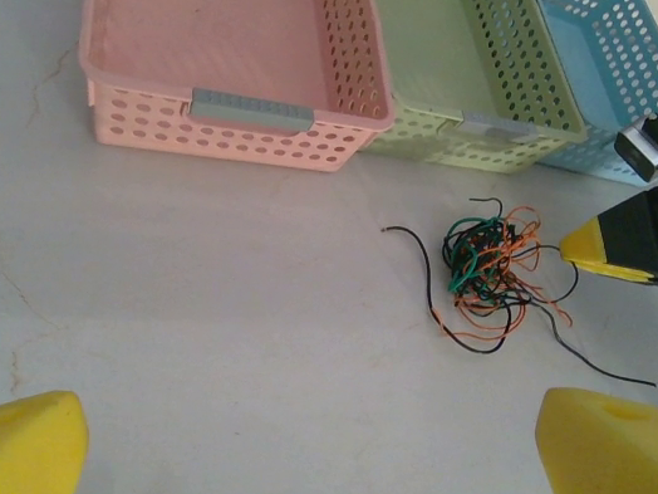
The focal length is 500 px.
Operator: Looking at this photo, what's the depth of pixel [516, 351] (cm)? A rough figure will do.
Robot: 42 centimetres.
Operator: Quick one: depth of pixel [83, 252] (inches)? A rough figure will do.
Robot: It's roughly 12 inches from the lens.
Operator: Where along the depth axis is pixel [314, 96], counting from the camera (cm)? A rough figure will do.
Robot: Maybe 44 centimetres.
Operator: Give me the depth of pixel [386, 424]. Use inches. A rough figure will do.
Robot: About 14 inches.
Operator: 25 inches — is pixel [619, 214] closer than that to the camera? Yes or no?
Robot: Yes
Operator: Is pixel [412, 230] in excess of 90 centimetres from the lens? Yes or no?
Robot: No
